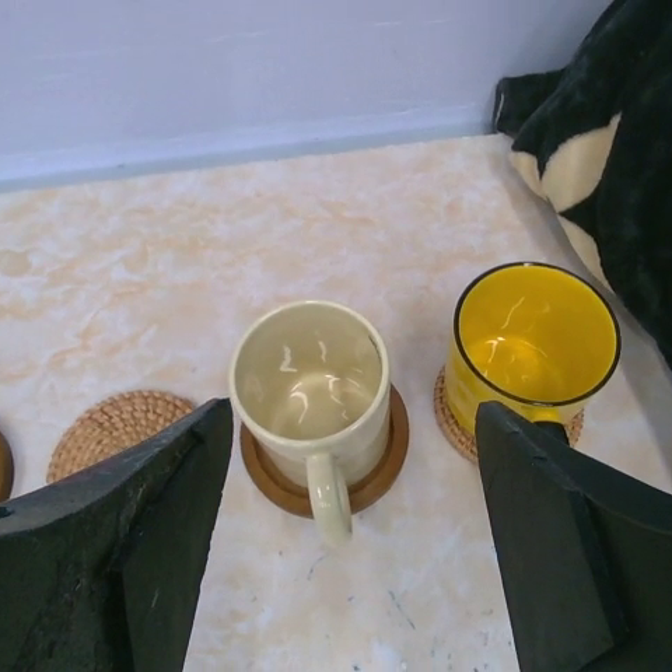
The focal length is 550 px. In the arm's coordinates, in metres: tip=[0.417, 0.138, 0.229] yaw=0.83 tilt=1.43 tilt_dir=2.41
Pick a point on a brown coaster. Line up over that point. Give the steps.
Brown coaster: at (289, 496)
Going straight down, the gripper lands at: (374, 558)
Gap right in the picture ≈ -0.052 m
Gap up in the picture ≈ 0.034 m
Picture right, in the arm's axes = (cos(yaw), sin(yaw)) = (cos(0.83), sin(0.83)) = (0.675, 0.738)
Picture up, in the arm's axes = (-sin(yaw), cos(yaw)) = (-0.738, 0.675)
Move = gap right × picture right + gap up × picture up = -0.052 × (0.675, 0.738) + 0.034 × (-0.738, 0.675) = (-0.060, -0.015) m
Goal = tip + move = (0.417, 0.138) + (-0.060, -0.015) = (0.357, 0.123) m
Length of the move = √((-0.060)² + (-0.015)²) = 0.062 m
Lined up before the move (within 0.02 m)? 0.062 ≥ 0.02, so no
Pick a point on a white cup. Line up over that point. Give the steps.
White cup: at (310, 367)
Going straight down, the gripper lands at: (374, 558)
Gap right in the picture ≈ -0.038 m
Gap up in the picture ≈ 0.104 m
Picture right, in the arm's axes = (cos(yaw), sin(yaw)) = (cos(0.83), sin(0.83)) = (0.675, 0.738)
Picture up, in the arm's axes = (-sin(yaw), cos(yaw)) = (-0.738, 0.675)
Move = gap right × picture right + gap up × picture up = -0.038 × (0.675, 0.738) + 0.104 × (-0.738, 0.675) = (-0.102, 0.042) m
Goal = tip + move = (0.417, 0.138) + (-0.102, 0.042) = (0.315, 0.180) m
Length of the move = √((-0.102)² + 0.042²) = 0.110 m
Lined up before the move (within 0.02 m)? 0.110 ≥ 0.02, so no
